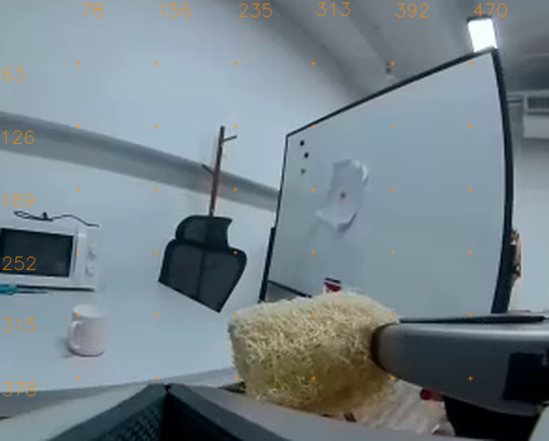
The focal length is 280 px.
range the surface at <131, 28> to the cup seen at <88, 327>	1608 millimeters
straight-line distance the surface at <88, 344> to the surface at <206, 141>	1460 millimeters
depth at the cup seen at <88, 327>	447 millimeters
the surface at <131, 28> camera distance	1290 millimeters
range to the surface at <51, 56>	967 millimeters
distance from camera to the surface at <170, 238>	1641 millimeters
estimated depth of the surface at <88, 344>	444 millimeters
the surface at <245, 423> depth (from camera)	73 millimeters
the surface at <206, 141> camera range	1694 millimeters
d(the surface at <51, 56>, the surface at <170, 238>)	1214 millimeters
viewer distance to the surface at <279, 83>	2243 millimeters
